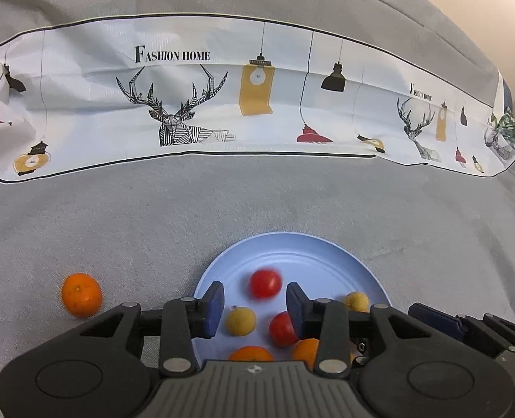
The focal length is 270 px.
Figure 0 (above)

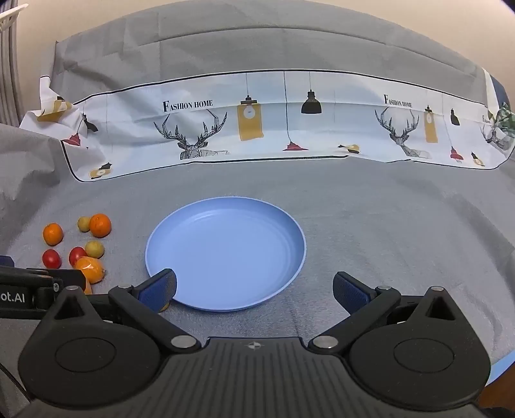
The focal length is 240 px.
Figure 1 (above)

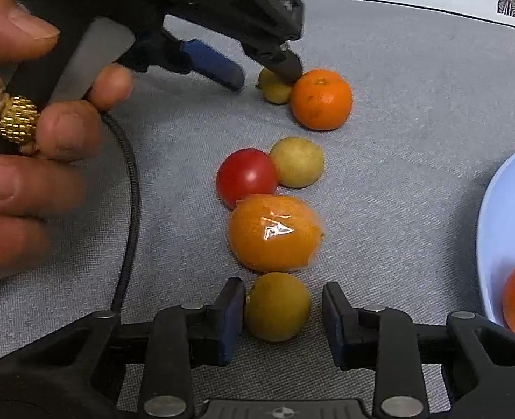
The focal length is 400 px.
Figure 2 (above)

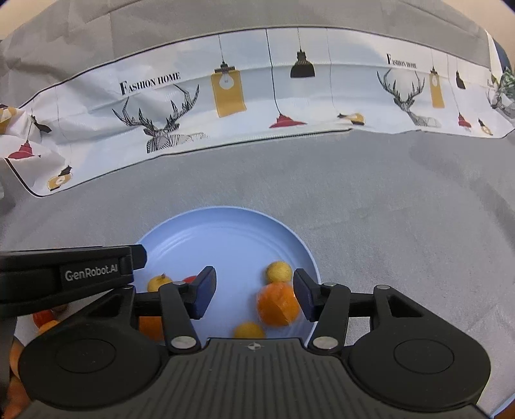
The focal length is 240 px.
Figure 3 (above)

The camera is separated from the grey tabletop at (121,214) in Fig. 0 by two hundred sixty-five millimetres.
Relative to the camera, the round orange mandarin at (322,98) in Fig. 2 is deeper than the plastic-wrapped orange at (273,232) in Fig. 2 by fifty-seven millimetres.
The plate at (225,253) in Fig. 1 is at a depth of three hundred three millimetres.
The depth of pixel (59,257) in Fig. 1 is two hundred sixty-four millimetres.
